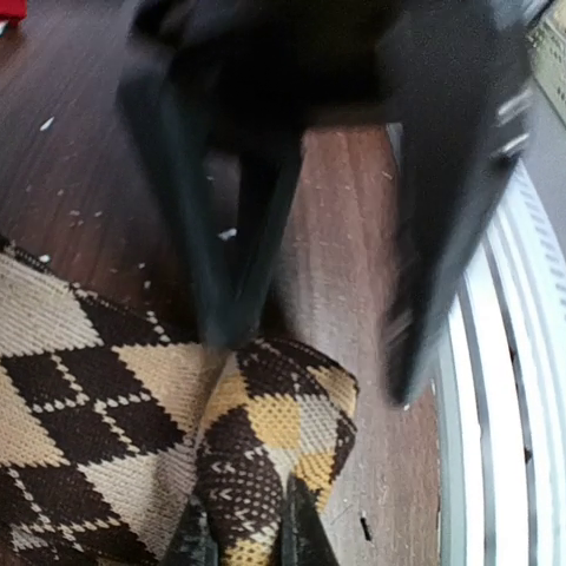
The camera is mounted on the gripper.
Input: am I lined up on the sock @ (67, 415) to within 0.03 m
A. Yes
B. No
Output: B. No
Input: Estimate how much forward motion is left before the fingertips draw even with the sock @ (67, 415).
Output: 0.016 m
